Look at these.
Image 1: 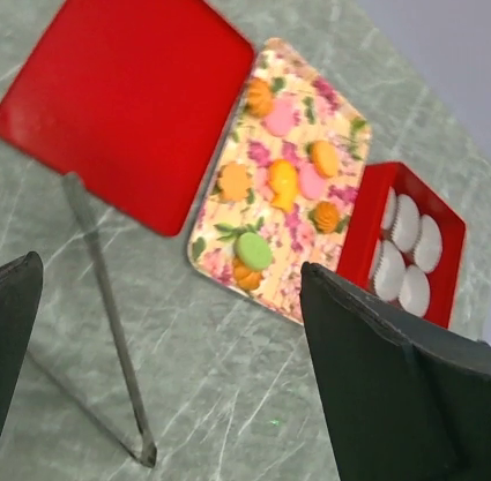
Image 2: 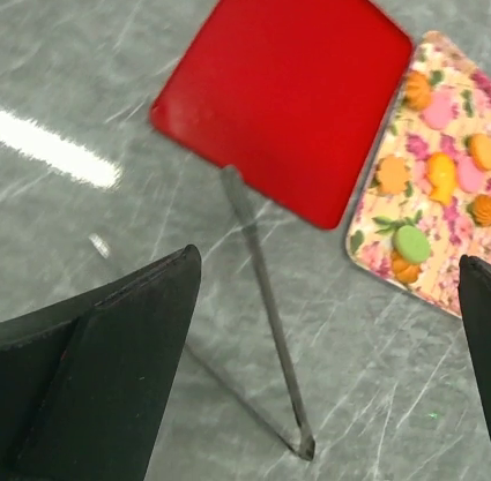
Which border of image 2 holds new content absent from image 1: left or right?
Left.
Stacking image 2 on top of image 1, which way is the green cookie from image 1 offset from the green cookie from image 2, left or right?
Left.
